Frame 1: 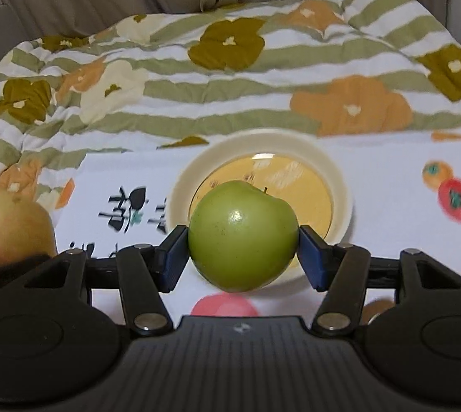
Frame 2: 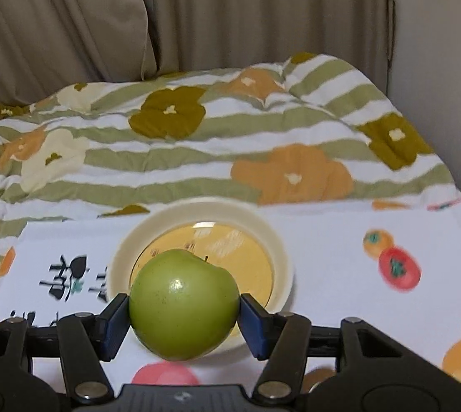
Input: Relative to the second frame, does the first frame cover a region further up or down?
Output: down
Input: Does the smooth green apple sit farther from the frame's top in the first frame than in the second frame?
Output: no
